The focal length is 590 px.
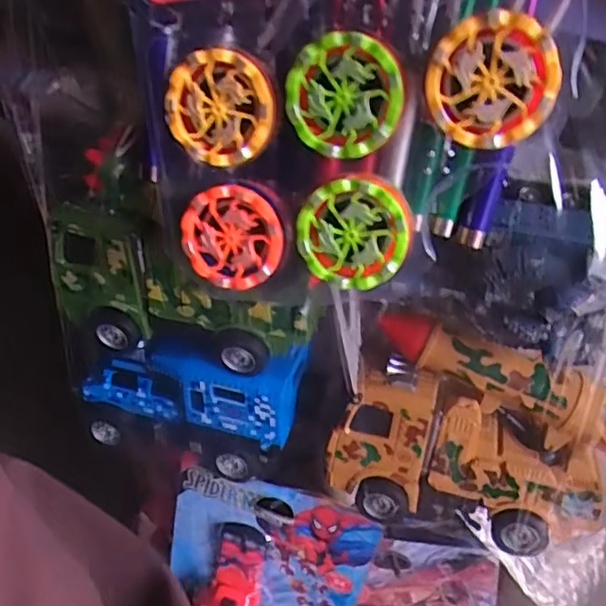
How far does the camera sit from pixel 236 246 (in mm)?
241

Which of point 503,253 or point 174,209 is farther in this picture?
point 174,209

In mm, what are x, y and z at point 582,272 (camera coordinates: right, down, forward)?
(111, -12, 235)

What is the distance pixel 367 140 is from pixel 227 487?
0.863 ft

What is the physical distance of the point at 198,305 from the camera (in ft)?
1.026

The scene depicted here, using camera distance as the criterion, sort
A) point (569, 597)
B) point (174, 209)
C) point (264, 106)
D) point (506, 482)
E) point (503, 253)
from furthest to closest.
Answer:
1. point (569, 597)
2. point (506, 482)
3. point (174, 209)
4. point (503, 253)
5. point (264, 106)

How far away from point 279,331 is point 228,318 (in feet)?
0.091

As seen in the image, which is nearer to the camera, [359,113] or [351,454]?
[359,113]

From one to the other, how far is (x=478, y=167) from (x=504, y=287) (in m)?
0.053

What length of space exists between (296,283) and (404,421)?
0.097 meters

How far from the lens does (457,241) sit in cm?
24.9

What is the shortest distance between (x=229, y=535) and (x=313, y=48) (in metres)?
0.329

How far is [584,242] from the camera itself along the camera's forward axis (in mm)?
238

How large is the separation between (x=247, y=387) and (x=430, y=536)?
171 mm

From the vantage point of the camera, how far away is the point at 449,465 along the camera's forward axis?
0.322m

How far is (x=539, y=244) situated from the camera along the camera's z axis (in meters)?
0.243

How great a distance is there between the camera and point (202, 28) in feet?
0.785

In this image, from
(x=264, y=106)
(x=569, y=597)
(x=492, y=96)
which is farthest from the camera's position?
(x=569, y=597)

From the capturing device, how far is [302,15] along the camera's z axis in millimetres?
216

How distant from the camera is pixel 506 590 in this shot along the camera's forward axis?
0.526 m

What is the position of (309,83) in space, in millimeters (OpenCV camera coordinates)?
(2, -80, 217)

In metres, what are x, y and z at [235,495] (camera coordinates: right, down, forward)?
(-0.045, 0.127, 0.392)
